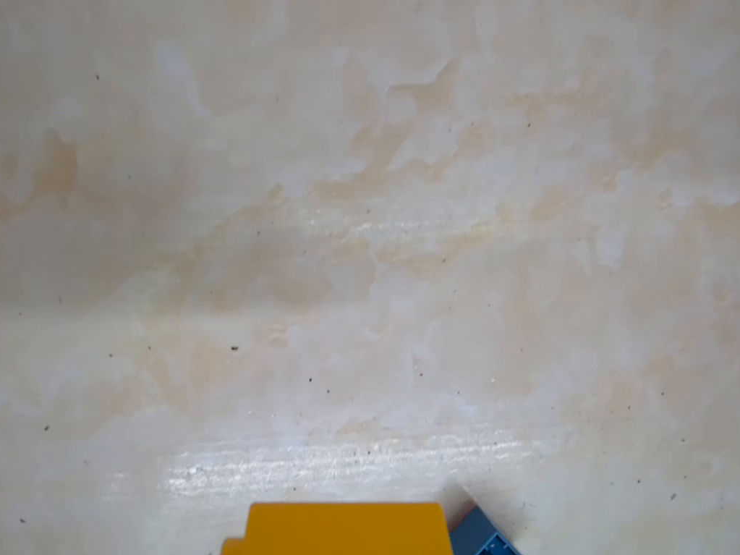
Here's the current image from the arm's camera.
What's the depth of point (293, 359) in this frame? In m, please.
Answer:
Point (293, 359) sits about 0.192 m away.
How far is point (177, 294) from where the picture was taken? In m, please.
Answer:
I'd estimate 0.180 m.
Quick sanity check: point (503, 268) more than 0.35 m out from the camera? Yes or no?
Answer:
No.
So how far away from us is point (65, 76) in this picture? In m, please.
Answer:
Maybe 0.166 m.
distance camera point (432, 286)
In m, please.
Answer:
Close to 0.202 m.
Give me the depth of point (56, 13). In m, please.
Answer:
It's roughly 0.164 m from the lens.
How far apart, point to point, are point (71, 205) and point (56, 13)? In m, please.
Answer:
0.061 m
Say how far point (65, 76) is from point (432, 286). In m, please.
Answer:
About 0.153 m, straight-line.
